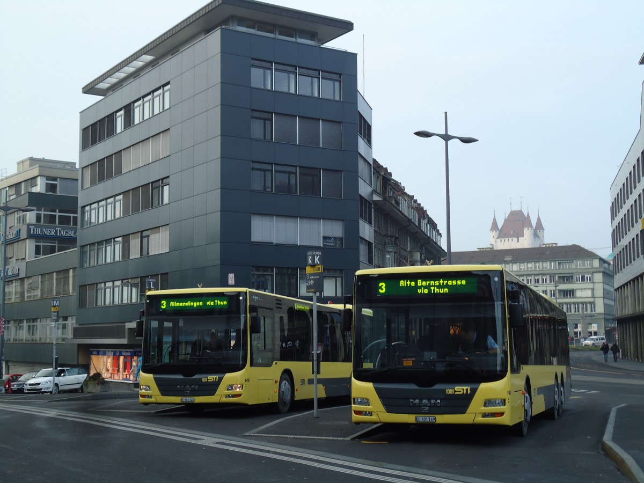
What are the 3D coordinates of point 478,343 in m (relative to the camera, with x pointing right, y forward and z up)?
(2.34, 12.21, -1.53)

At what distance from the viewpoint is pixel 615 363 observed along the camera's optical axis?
68812 mm

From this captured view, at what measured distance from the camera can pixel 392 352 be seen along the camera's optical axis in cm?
1247

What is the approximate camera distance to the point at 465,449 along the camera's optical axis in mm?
11859

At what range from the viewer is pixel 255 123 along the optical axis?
45.6 meters

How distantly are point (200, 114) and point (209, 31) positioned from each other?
654 cm

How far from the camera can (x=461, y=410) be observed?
1198 cm

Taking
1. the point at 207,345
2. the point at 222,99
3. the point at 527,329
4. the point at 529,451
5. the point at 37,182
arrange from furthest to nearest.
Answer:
the point at 37,182 → the point at 222,99 → the point at 207,345 → the point at 527,329 → the point at 529,451

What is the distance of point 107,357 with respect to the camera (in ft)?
182

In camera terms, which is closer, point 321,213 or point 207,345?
point 207,345

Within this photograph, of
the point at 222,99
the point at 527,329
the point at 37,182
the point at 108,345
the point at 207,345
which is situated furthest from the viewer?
the point at 37,182

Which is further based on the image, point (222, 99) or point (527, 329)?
point (222, 99)

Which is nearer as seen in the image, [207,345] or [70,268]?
[207,345]

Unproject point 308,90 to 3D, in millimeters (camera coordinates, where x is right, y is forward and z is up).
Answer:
(-793, 47188, 8718)

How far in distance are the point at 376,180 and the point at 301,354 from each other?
38524 millimetres

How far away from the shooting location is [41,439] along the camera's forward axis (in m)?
12.9

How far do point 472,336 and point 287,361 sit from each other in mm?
7848

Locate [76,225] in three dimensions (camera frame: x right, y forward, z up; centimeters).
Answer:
(-2215, 7350, 148)

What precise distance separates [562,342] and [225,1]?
32.1 m

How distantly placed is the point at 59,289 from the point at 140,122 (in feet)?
61.8

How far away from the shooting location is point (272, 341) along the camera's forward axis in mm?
18438

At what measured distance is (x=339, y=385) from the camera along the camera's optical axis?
22.1m

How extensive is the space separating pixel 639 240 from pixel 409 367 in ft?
202
